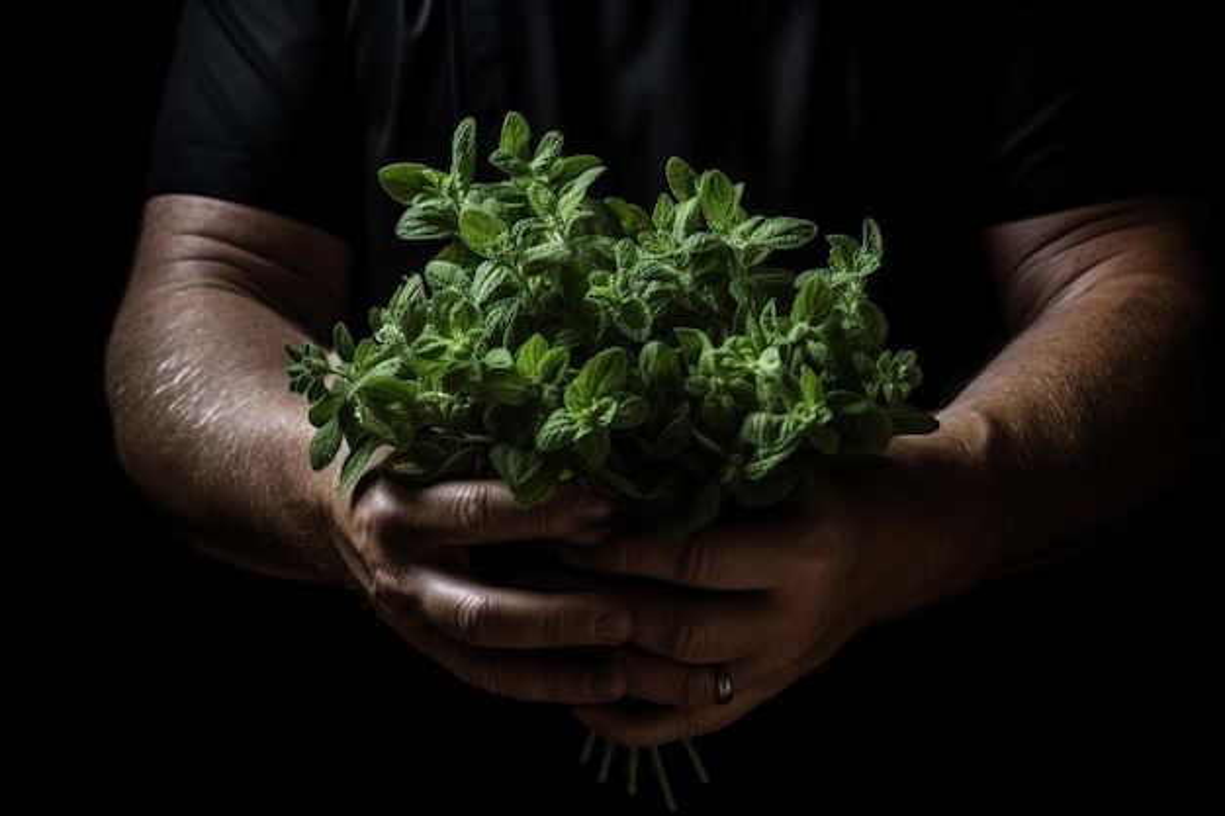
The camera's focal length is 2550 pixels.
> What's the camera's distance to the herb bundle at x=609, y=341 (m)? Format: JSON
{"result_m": 1.02}
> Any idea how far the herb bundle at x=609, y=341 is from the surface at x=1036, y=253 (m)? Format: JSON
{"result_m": 0.44}
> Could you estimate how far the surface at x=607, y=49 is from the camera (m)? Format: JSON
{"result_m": 1.38}
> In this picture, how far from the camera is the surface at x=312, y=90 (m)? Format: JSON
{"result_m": 1.41}
